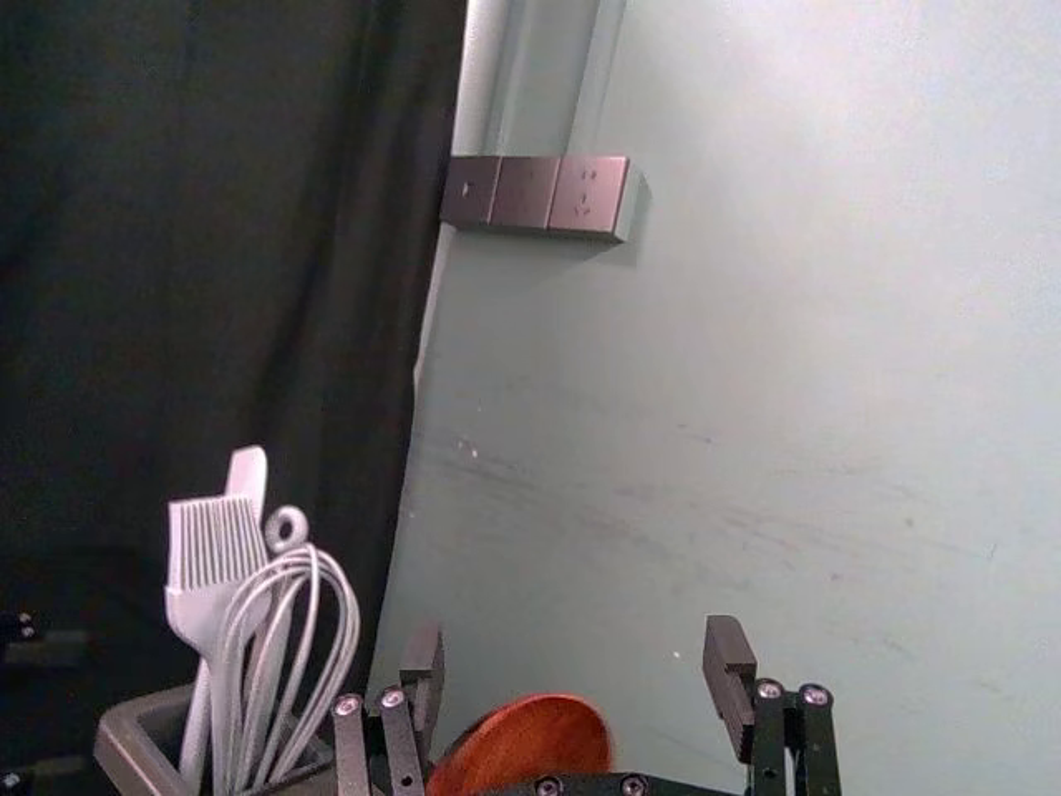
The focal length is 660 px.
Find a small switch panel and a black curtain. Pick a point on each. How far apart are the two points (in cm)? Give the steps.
Small switch panel: at (531, 194), depth ≈ 77.0 cm
Black curtain: at (218, 249), depth ≈ 73.6 cm
Difference across the image ≈ 36.2 cm
Depth difference = 77.0 - 73.6 = 3.4 cm
Straight-line distance = sqrt(difference across the image^2 + depth difference^2) = sqrt(36.2^2 + 3.4^2) = 36.4 cm
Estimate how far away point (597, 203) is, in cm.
72.4
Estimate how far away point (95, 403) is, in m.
0.701
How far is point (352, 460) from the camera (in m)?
0.877
